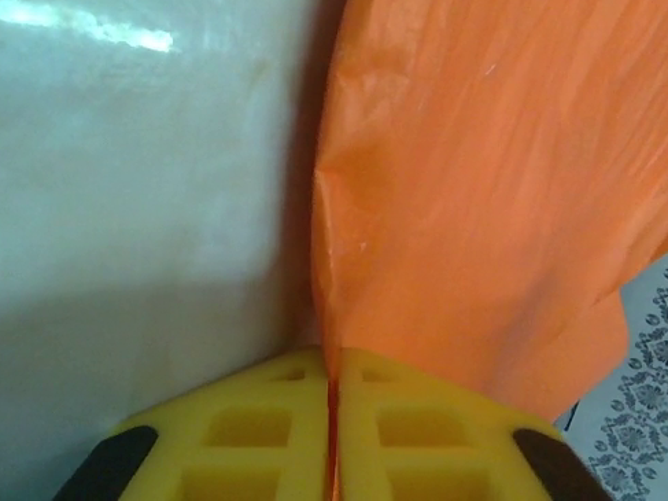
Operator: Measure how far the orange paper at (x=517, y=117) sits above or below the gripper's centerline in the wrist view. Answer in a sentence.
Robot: Offset is 0.033 metres up.
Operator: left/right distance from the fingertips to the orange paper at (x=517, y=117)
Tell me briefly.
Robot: From here, 0.039 metres to the right.
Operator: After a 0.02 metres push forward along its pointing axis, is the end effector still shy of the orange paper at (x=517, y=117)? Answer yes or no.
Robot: Yes.
